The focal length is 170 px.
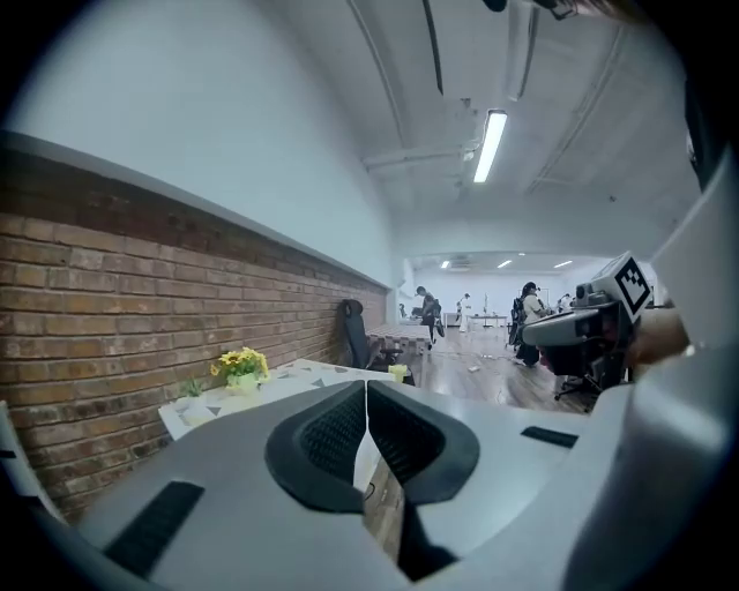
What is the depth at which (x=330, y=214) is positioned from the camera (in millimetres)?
1141

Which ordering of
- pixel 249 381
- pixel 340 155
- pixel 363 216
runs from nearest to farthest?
pixel 249 381, pixel 340 155, pixel 363 216

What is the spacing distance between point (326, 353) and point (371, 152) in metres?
2.306

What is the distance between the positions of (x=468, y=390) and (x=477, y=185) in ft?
11.658

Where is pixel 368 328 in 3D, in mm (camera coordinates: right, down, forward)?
(66, 453, 2369)

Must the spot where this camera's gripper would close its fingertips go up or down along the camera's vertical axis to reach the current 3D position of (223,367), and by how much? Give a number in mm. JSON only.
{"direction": "down", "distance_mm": 201}

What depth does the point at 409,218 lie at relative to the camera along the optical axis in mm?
3248

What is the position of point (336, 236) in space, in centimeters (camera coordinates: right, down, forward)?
(-20.3, -44.2, 123.1)

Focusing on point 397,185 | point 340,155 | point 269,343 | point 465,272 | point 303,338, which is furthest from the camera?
point 465,272

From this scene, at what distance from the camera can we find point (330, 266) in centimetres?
141.9

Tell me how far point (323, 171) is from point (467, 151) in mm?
1699

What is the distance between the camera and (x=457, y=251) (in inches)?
114.58

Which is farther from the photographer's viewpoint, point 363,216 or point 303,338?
point 363,216

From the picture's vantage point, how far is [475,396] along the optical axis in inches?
68.80

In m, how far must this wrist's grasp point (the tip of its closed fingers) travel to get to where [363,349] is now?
1.491

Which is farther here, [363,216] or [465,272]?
[465,272]

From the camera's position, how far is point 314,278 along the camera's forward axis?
1212 mm

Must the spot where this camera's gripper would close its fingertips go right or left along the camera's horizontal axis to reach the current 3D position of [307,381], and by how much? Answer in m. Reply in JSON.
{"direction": "left", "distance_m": 0.263}

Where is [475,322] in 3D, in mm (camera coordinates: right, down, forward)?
(3260, 791, 4562)

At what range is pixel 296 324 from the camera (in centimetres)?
101.8

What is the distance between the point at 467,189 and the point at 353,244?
260.7 cm

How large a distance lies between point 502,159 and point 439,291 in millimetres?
3488

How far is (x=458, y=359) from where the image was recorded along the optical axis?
3.183m

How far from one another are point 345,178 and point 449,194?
2.400m

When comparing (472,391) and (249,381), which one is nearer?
(249,381)

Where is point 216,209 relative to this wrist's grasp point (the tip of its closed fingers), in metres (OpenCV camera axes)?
(-0.521, -0.354, 0.348)

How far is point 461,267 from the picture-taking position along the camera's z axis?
4438mm
